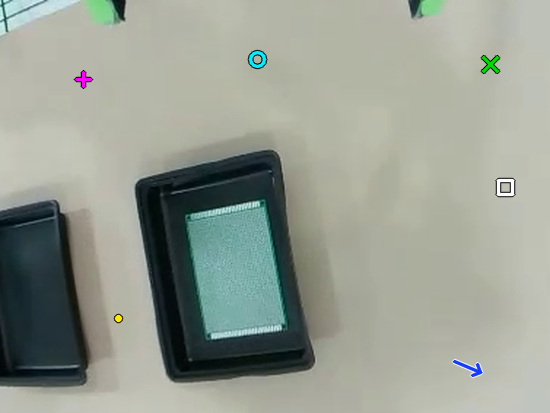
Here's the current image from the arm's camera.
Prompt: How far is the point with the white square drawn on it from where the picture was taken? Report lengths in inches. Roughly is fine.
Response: About 17 in.

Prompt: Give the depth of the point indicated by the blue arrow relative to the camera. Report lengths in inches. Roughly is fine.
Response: The camera is 17 in from the point indicated by the blue arrow.

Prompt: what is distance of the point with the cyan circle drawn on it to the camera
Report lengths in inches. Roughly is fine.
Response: Close to 19 in.

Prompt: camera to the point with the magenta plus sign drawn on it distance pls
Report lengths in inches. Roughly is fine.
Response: The depth is 21 in.

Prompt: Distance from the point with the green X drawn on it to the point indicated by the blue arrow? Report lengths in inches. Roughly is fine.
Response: Around 11 in.

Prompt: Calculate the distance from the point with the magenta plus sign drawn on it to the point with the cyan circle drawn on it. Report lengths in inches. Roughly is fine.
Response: Estimated: 8 in.

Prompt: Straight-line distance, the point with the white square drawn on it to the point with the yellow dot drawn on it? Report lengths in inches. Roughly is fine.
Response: Estimated: 15 in.

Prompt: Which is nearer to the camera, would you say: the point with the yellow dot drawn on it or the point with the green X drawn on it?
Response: The point with the green X drawn on it is in front.

